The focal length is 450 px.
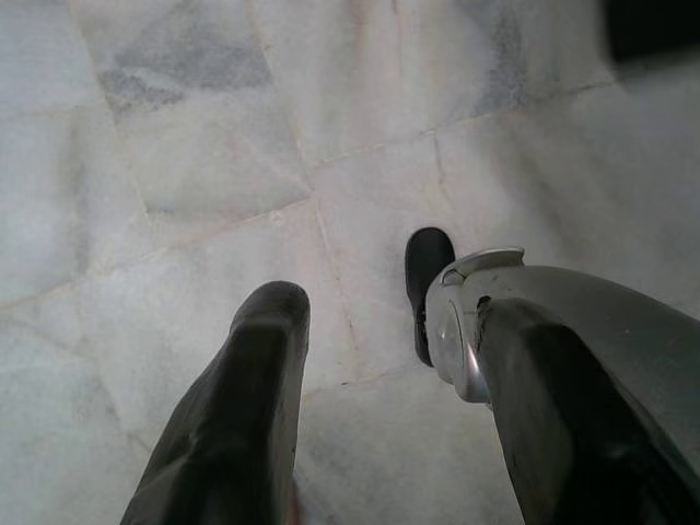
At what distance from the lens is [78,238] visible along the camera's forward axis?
681 mm

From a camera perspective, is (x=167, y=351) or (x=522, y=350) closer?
(x=522, y=350)

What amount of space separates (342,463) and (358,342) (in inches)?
7.26

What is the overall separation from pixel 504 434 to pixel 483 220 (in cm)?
58.3

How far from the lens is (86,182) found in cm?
67.7

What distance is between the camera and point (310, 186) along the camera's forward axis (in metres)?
0.65

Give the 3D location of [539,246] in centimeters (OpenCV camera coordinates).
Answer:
(27.0, -2.4, 63.7)

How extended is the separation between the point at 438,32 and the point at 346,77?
0.15 meters

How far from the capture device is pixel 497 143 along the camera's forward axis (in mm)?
637

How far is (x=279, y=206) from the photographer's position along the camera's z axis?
65.8 cm

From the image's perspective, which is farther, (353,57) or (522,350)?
(353,57)

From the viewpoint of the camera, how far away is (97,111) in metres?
0.67

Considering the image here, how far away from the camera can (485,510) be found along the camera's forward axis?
25.71 inches

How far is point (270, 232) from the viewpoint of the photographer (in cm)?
66.0

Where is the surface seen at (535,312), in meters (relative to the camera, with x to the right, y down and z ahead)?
(0.035, 0.009, 0.084)

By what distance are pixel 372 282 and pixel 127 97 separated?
46.2cm

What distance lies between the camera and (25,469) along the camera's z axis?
0.70m

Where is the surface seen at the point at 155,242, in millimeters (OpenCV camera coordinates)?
(-297, -31, 673)

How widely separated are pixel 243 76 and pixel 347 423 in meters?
0.54

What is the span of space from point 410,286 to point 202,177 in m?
0.35
